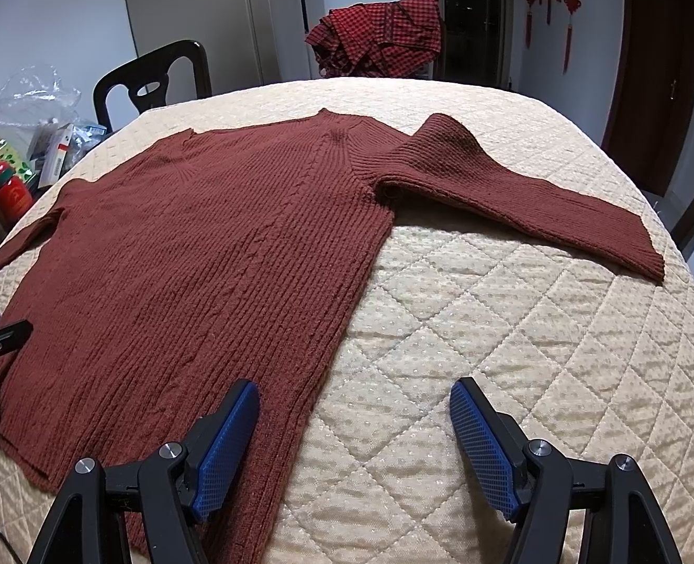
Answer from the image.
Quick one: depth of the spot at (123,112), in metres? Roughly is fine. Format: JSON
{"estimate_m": 0.70}
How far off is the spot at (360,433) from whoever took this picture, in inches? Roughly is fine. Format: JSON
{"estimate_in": 4}
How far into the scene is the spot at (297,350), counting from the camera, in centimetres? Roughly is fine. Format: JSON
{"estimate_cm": 12}
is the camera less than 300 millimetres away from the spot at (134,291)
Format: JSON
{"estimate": true}
